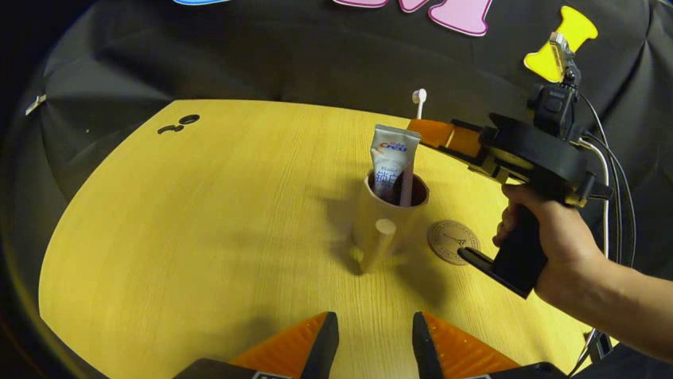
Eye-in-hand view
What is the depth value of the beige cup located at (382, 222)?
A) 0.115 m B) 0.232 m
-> B
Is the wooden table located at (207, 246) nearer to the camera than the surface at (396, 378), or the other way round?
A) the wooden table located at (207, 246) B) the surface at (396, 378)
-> B
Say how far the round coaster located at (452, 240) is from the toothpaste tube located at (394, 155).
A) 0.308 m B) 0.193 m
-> B
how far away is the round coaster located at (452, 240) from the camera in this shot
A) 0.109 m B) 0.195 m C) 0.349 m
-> C
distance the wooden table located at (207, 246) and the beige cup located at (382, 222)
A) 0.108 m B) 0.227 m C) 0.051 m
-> B
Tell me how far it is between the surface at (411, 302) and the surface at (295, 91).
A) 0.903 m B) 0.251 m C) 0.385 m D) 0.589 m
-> D
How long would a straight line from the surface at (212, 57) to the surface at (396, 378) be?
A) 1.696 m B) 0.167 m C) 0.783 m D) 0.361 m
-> C
